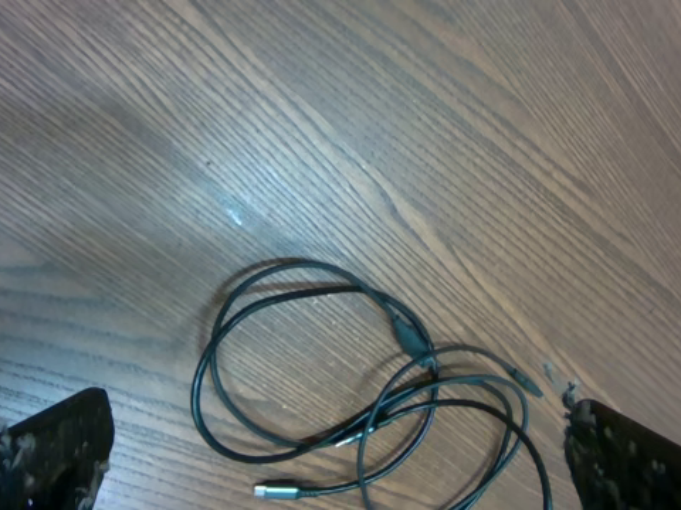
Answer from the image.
Tell me the distance from the camera to point 118,191.
26 cm.
Depth estimate for point 440,136, please.
33 cm.
Tell me how far into the scene point 126,47 sits, measured from the camera.
25 cm.
Point 101,244 is how far from the camera?
26 cm.
Depth ordering question: point 484,319 in front of point 288,38 relative to the camera? (Y/N)
N.
